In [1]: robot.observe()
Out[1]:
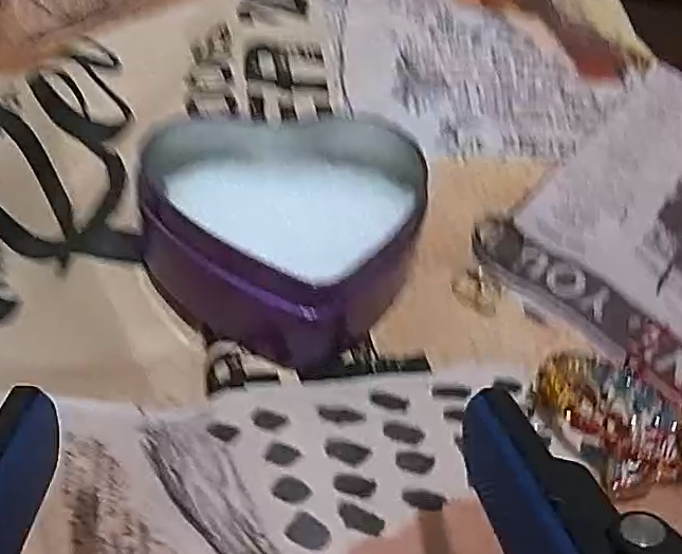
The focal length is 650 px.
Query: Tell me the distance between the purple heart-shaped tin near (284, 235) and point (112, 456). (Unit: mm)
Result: Approx. 87 mm
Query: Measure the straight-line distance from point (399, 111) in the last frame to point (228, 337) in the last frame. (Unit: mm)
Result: Approx. 156 mm
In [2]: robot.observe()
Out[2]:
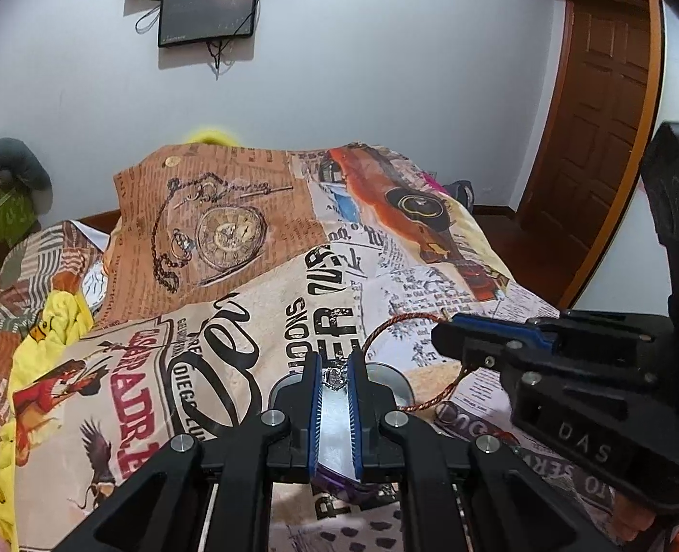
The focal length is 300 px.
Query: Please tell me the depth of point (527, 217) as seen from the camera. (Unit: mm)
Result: Approx. 1817 mm
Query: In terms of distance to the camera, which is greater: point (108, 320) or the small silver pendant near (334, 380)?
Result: Point (108, 320)
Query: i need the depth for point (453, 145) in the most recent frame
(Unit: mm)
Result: Approx. 1557 mm
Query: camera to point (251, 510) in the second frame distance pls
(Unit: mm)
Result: Approx. 44 mm
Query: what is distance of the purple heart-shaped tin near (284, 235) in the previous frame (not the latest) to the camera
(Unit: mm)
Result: Approx. 205 mm
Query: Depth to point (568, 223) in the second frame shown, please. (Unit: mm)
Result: Approx. 1468 mm
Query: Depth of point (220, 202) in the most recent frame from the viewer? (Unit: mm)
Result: Approx. 509 mm
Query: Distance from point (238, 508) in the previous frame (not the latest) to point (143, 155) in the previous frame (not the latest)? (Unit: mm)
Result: Approx. 119 mm
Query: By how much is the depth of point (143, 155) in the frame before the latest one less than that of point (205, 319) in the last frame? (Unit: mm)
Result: 139 mm
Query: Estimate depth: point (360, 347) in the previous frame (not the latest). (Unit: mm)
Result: Approx. 205 mm
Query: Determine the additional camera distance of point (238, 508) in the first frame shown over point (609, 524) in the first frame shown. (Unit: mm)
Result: Approx. 77 mm
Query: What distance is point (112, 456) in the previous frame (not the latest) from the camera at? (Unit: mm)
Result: Approx. 161 mm
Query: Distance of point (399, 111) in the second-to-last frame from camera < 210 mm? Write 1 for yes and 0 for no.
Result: 0
